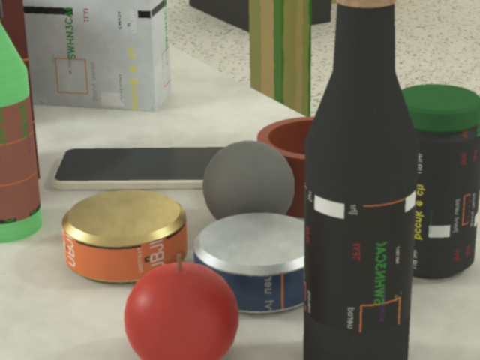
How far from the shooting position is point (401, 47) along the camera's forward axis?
362.1cm

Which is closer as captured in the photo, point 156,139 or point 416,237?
point 416,237

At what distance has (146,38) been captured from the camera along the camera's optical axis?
3.284ft

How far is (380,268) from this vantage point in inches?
22.14

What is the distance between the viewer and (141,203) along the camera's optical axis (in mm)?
748

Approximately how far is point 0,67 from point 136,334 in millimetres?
238

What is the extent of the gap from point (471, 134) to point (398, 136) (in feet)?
0.485

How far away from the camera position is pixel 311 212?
567 mm

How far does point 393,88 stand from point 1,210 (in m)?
0.339

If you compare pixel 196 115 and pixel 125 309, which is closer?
pixel 125 309

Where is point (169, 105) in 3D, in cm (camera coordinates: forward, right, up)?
(104.5, -6.9, 7.3)

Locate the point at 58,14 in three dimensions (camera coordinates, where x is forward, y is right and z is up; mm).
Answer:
(1010, -171, 156)

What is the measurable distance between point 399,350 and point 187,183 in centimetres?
30.5

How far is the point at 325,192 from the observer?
553mm

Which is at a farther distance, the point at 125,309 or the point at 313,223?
the point at 125,309

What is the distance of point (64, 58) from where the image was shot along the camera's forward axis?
3.368ft

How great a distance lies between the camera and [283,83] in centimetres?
227.0
